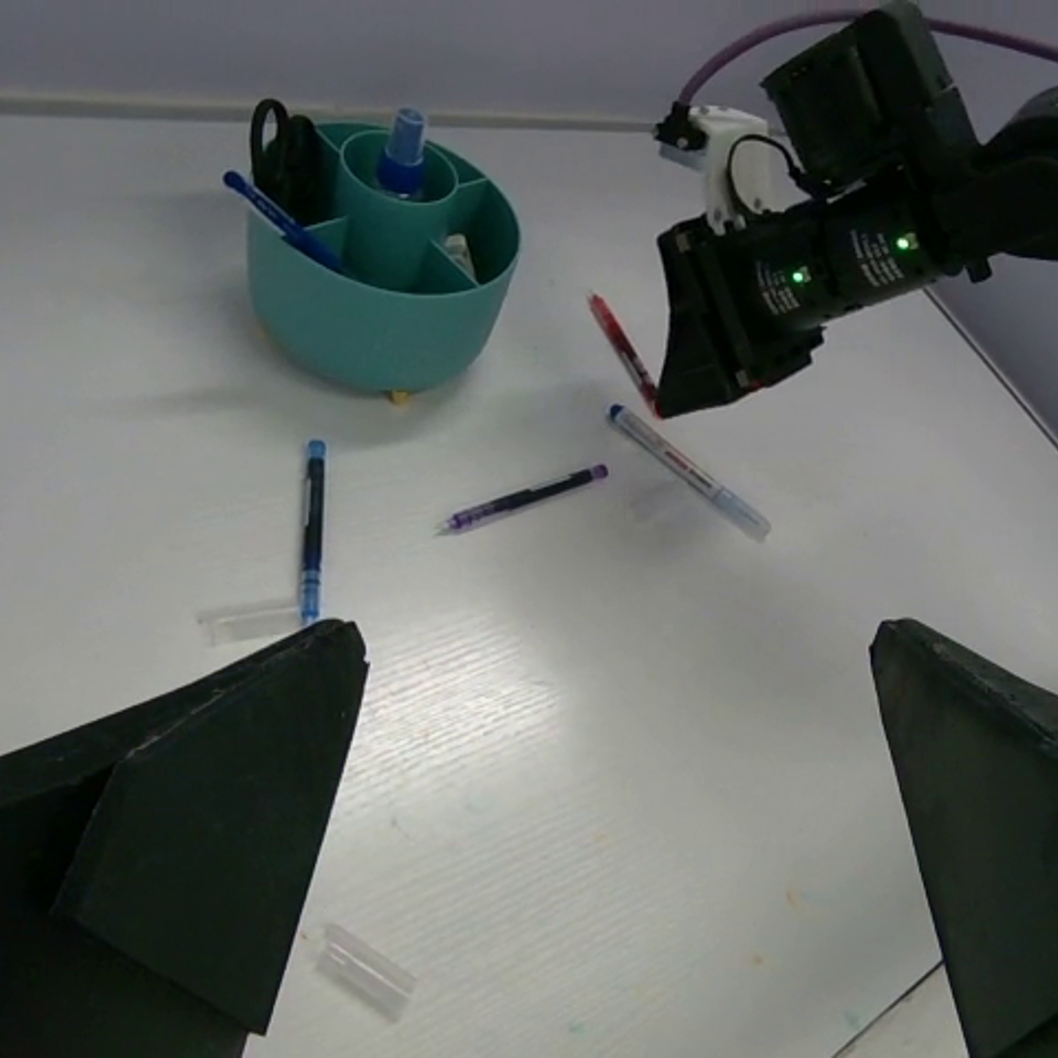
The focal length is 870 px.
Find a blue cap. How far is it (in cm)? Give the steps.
Position in the image: (402, 164)
Edges: (398, 192), (405, 108)
Apparent size = sqrt((405 - 398)**2 + (192 - 108)**2) = 84 px
Actual size ~ 4.0 cm
Distance from the camera = focal length * actual size / apparent size = 870 * 4.0 / 84 = 41.4 cm
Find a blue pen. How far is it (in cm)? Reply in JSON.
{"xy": [298, 236], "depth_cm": 43.1}
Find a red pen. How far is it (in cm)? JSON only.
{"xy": [602, 314], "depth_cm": 63.7}
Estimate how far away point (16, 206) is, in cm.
49.1
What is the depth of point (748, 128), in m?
0.442
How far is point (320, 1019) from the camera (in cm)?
33.7
